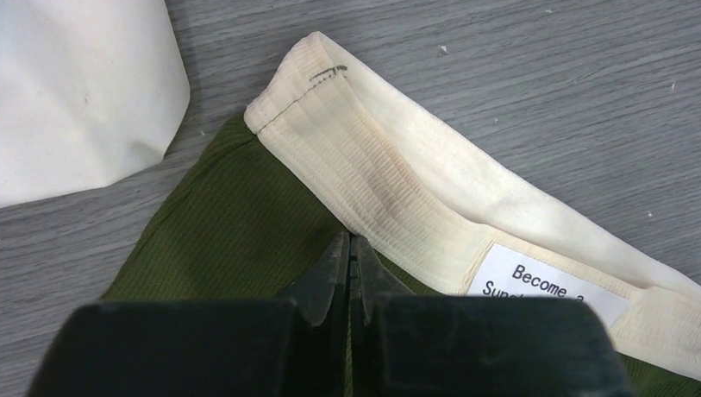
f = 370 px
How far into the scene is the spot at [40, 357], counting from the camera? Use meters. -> Roughly 0.146 meters
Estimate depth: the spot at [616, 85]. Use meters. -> Roughly 0.152 meters
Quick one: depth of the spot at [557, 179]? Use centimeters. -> Roughly 15.7 centimeters
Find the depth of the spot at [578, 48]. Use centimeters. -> Roughly 14.7 centimeters
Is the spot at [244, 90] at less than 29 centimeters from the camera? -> Yes
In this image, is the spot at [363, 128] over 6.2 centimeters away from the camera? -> Yes
